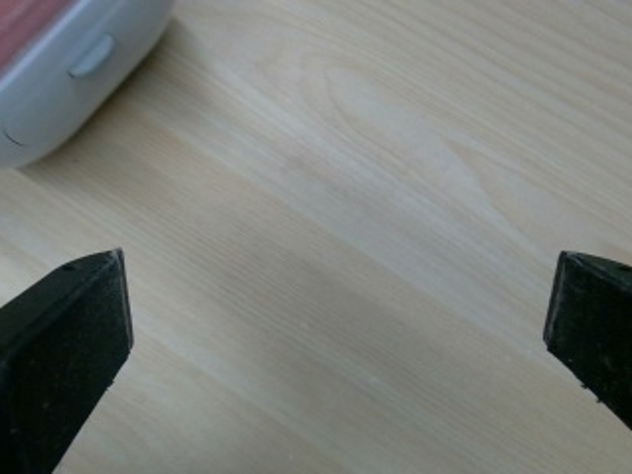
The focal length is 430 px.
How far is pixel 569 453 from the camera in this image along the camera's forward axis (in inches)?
7.35

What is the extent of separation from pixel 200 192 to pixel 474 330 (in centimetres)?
13.8

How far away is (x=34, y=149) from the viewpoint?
0.540 feet

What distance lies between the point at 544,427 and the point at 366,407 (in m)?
0.078

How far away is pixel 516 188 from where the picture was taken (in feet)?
0.679

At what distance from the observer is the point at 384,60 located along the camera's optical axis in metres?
0.214

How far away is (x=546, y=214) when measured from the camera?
0.206m

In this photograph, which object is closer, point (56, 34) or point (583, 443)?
point (56, 34)

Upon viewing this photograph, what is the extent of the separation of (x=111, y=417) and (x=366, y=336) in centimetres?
11.2

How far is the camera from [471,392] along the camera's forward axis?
0.617 feet

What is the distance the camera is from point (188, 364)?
18.1cm

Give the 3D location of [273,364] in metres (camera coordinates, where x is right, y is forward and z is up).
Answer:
(-0.018, 0.184, -0.055)

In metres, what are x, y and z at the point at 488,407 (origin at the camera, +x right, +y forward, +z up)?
(0.074, 0.187, -0.074)

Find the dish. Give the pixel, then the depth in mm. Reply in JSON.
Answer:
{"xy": [60, 97], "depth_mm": 161}

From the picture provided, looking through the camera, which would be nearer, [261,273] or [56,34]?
[56,34]

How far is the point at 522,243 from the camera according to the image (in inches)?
7.96

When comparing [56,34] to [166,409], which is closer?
[56,34]

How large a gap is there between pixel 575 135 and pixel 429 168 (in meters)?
0.076
